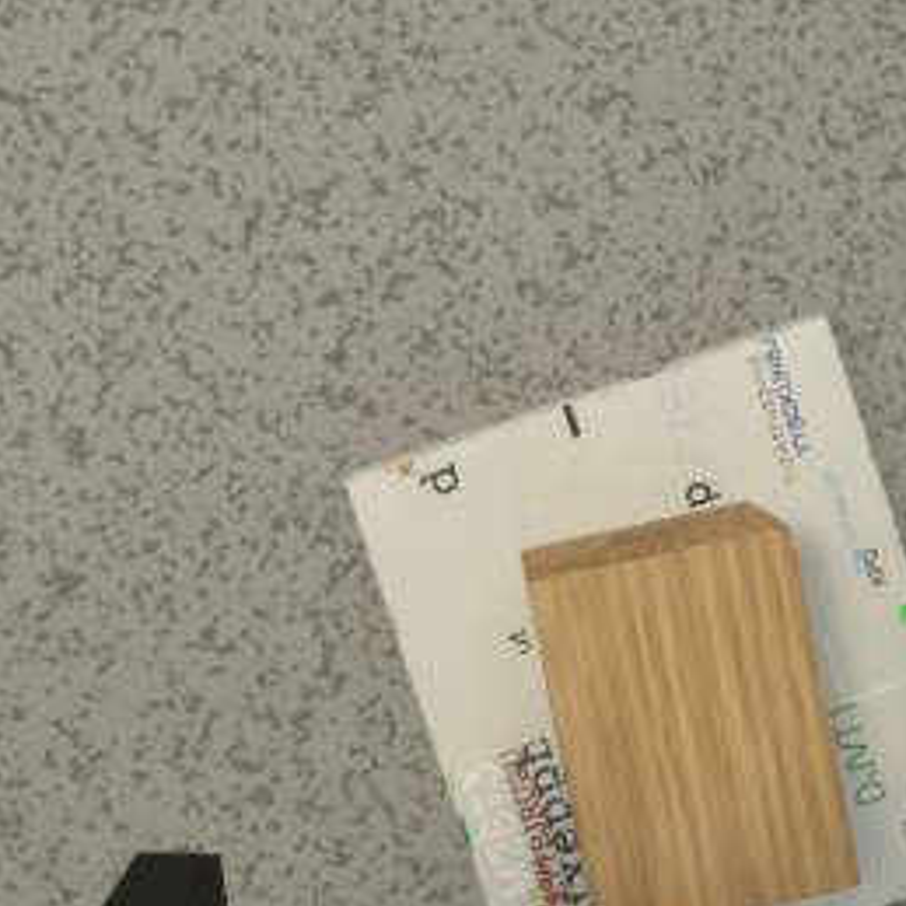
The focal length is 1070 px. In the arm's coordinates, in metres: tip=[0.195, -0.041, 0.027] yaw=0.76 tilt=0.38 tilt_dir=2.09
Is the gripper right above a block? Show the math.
Block: at (690, 722)
Spot straight below the gripper: (532, 621)
Offset right in the picture ≈ 0.028 m
Offset up in the picture ≈ -0.011 m
Picture right, in the arm's axes = (cos(yaw), sin(yaw)) = (cos(0.76), sin(0.76)) = (0.725, 0.689)
Picture up, in the arm's axes = (-sin(yaw), cos(yaw)) = (-0.689, 0.725)
Move = offset right × picture right + offset up × picture up = 0.028 × (0.725, 0.689) + (-0.011) × (-0.689, 0.725) = (0.028, 0.011) m
Goal = tip + move = (0.195, -0.041) + (0.028, 0.011) = (0.223, -0.030) m
Distance to move = √(0.028² + 0.011²) = 0.030 m
Lined up (within 0.02 m)? 0.030 ≥ 0.02, so no
